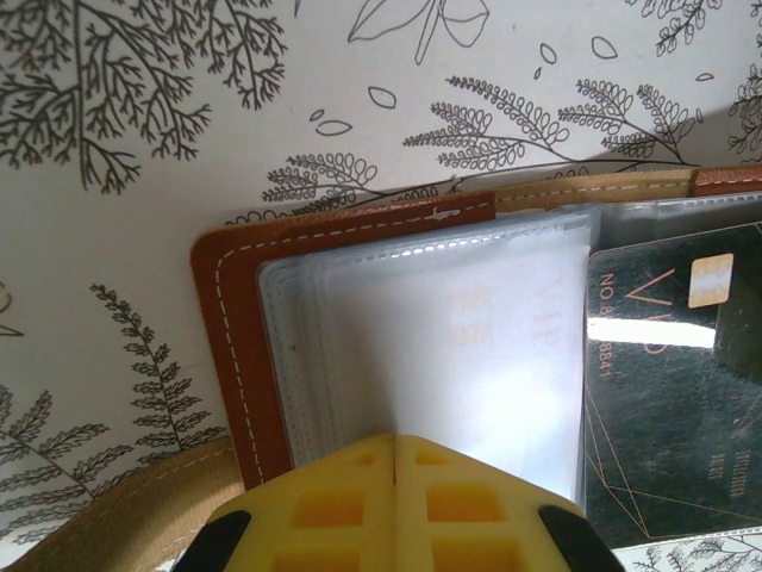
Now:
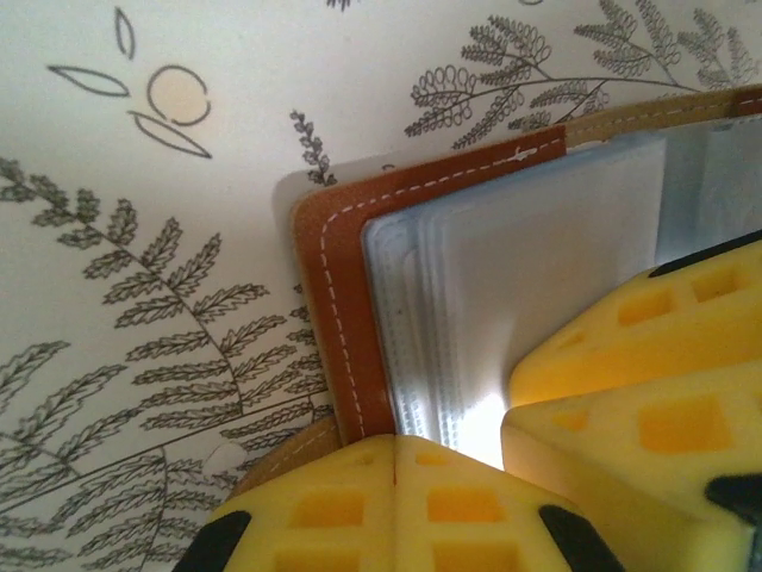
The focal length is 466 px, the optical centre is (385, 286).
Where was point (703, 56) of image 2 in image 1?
[605, 124]
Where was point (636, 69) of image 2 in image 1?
[505, 159]
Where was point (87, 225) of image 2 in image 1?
out of view
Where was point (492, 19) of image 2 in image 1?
[292, 159]
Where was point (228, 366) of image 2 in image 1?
[85, 489]
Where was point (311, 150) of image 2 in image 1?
[119, 312]
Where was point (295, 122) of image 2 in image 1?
[97, 293]
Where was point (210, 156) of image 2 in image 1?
[22, 334]
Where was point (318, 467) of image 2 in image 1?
on the gripper
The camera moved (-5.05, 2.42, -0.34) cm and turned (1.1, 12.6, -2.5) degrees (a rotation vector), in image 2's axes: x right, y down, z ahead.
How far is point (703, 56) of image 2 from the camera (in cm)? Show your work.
In image 1: (605, 124)
Lens distortion: small
Corrected for the turn = (605, 124) rotated by (-1.1, -12.6, 2.5) degrees = (495, 152)
Parallax in x = 495 - 703 = -208 px
Pixels from centre = 495 - 385 = 110 px
Depth = (focal length × move right - pixels from centre × move ahead) / parallax = (466 × (-5.05) - 110 × (-0.34)) / (-208) = (-2353.3 - (-37.4)) / (-208) = -2315.9 / (-208) = 11.1 cm
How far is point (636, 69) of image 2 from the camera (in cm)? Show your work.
In image 1: (505, 159)
Lens distortion: small
Corrected for the turn = (505, 159) rotated by (-1.1, -12.6, 2.5) degrees = (405, 175)
Parallax in x = 405 - 636 = -231 px
Pixels from centre = 405 - 385 = 20 px
Depth = (focal length × move right - pixels from centre × move ahead) / parallax = (466 × (-5.05) - 20 × (-0.34)) / (-231) = (-2353.3 - (-6.8)) / (-231) = -2346.5 / (-231) = 10.2 cm
